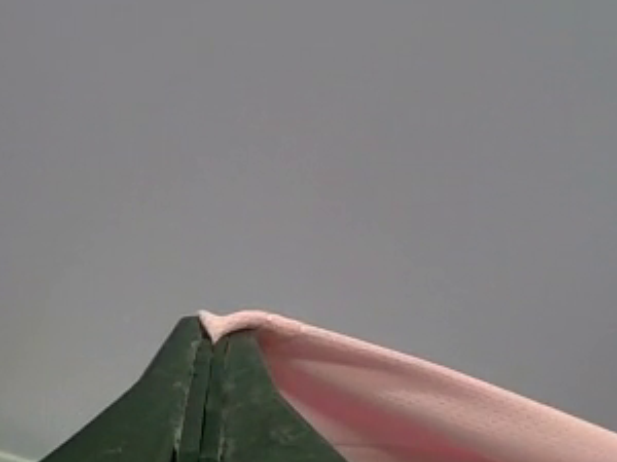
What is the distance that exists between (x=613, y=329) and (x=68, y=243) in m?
0.649

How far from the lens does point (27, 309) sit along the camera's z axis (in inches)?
33.48

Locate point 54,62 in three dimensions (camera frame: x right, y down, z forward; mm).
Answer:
(-241, -160, 749)

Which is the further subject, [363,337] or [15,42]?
[363,337]

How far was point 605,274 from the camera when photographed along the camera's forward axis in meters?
0.956

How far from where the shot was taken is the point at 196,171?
0.820 meters

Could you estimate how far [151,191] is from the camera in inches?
32.29

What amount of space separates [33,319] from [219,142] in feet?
0.926

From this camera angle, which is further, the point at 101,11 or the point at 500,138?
the point at 500,138

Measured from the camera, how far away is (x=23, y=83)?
2.465 ft

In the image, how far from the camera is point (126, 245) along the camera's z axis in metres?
0.840

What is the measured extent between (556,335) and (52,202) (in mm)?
605

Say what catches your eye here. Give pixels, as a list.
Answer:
- cloth (455,409)

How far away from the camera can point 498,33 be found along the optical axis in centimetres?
81.3

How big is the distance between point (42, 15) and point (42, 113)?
94 mm

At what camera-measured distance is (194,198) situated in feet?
2.729

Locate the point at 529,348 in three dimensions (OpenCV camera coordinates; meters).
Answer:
(0.264, 0.141, 0.984)

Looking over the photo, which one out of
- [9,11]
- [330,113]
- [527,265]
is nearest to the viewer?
[9,11]
